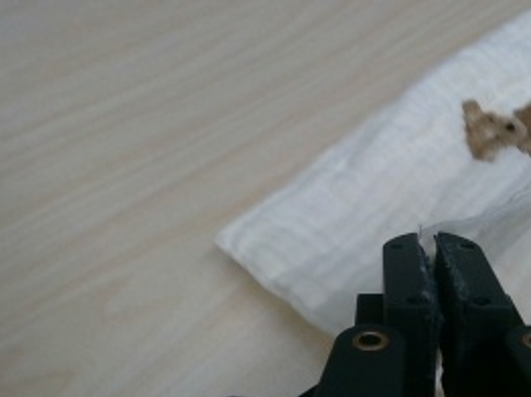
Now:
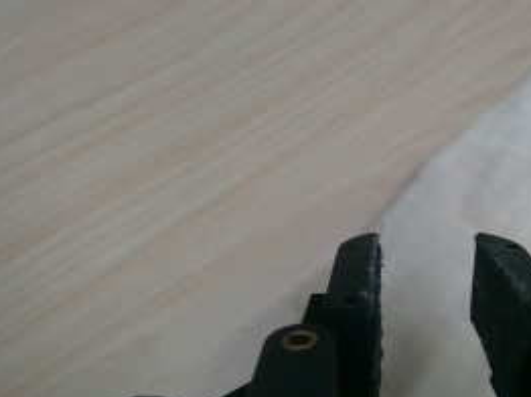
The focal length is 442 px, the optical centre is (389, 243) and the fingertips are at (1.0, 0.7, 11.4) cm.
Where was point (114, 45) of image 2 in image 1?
[107, 64]
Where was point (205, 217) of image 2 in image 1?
[172, 192]
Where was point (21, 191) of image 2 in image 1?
[19, 173]
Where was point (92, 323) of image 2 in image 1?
[72, 270]
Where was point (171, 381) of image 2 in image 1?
[134, 313]
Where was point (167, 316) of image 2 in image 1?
[134, 265]
